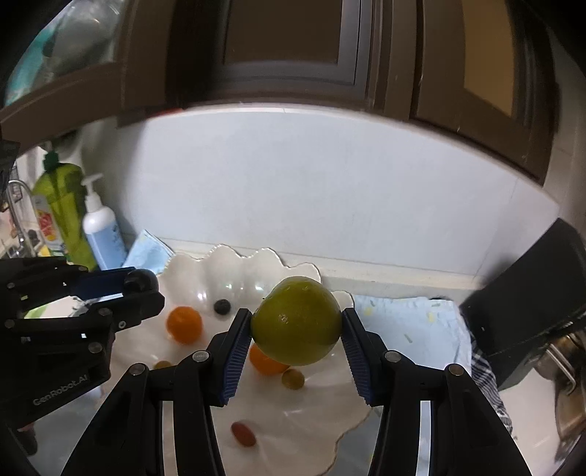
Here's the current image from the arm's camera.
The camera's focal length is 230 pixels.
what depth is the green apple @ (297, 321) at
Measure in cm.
9.7 cm

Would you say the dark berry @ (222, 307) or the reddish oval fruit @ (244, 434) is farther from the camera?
the dark berry

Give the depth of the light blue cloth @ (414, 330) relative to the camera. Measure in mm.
263 mm

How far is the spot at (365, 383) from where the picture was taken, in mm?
70 mm

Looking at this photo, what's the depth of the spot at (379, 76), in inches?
9.6 in

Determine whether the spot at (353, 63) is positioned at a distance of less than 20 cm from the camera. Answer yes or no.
no

